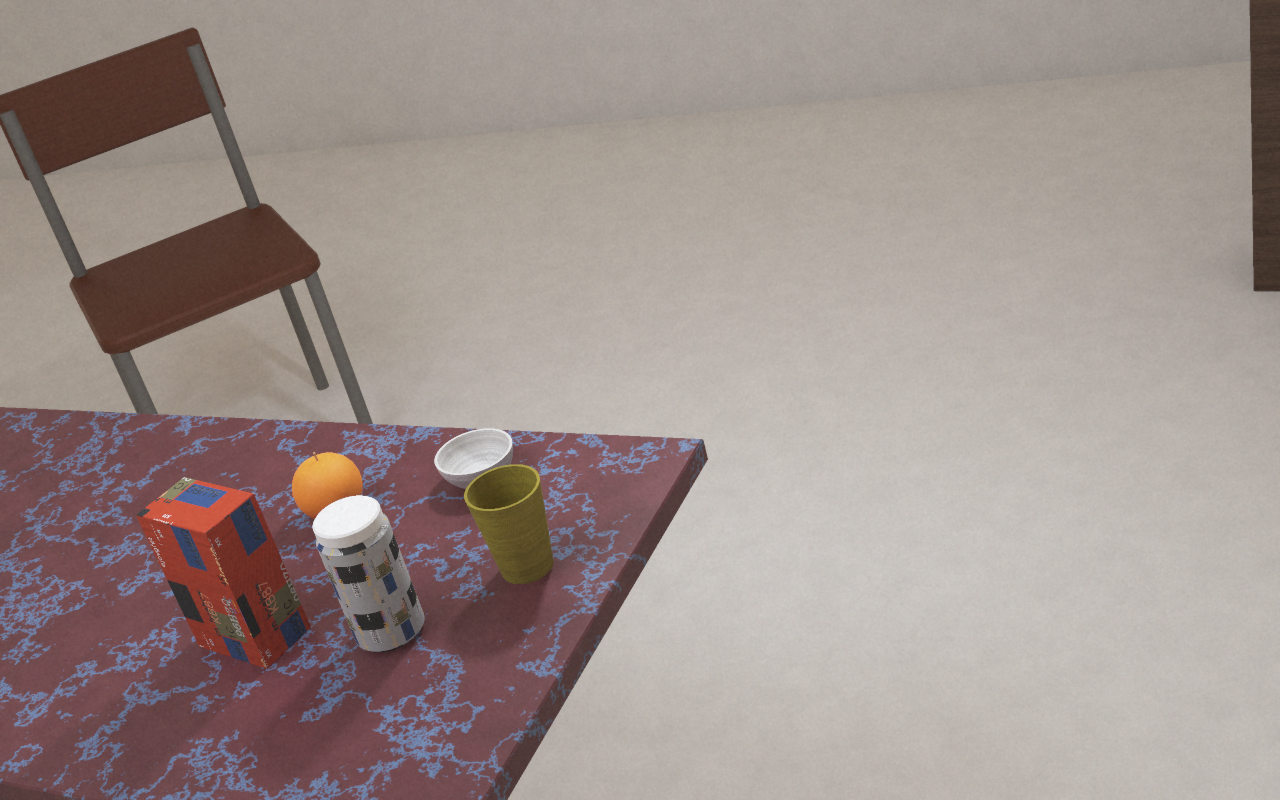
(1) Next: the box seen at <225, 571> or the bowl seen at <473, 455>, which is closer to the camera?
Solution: The box.
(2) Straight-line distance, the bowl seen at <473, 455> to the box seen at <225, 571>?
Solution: 0.36 m.
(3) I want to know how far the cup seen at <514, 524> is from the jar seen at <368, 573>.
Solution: 0.14 m.
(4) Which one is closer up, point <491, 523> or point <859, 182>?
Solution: Point <491, 523>.
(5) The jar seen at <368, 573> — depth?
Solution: 1.40 m.
